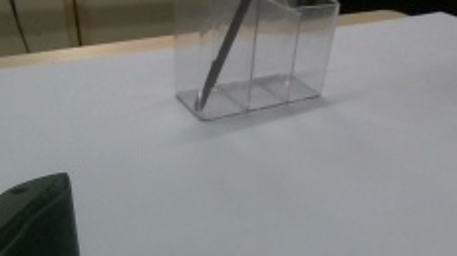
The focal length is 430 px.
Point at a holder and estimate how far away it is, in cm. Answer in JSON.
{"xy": [277, 62], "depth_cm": 35.0}
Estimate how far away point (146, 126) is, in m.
0.336
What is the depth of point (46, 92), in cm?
37.3
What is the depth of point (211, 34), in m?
0.307
